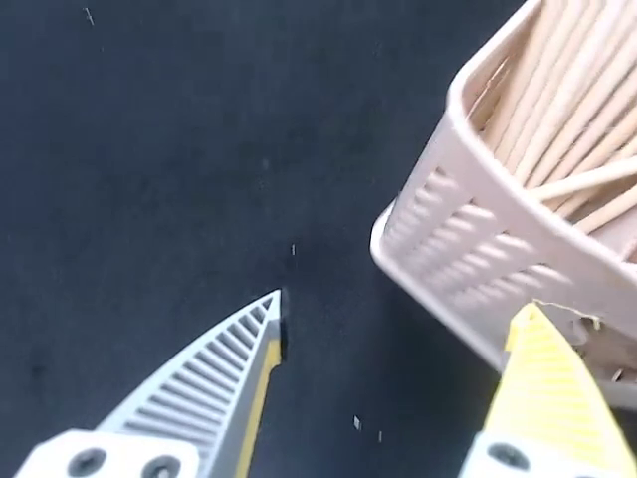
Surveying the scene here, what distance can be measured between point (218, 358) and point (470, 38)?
12.29 inches

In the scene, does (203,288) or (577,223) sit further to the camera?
(203,288)

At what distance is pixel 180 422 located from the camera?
0.086 meters

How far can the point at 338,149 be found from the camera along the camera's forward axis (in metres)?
0.301

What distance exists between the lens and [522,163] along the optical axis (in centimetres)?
18.4

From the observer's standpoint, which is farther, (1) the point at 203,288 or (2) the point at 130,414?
(1) the point at 203,288

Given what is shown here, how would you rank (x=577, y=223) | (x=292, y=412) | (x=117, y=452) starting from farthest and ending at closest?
(x=292, y=412) > (x=577, y=223) > (x=117, y=452)

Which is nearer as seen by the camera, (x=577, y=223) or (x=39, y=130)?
(x=577, y=223)

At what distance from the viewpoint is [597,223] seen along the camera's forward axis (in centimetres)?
17.8

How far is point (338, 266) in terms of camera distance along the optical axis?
28.1 cm

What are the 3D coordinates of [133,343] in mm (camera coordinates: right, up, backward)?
(-102, -64, -265)

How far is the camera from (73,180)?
0.289 m

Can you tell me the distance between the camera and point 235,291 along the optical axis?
0.275m

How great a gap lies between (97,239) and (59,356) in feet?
0.232

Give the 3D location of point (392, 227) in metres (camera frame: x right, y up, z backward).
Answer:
(0.045, 0.003, -0.238)

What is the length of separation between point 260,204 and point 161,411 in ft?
0.683

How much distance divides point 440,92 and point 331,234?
128 mm

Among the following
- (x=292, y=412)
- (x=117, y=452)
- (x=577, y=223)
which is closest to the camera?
(x=117, y=452)

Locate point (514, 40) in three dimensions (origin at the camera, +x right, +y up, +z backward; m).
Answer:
(0.065, 0.061, -0.144)

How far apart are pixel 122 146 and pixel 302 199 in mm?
122

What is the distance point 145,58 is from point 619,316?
1.009 feet

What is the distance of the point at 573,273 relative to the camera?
147 mm

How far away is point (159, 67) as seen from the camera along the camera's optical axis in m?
0.312
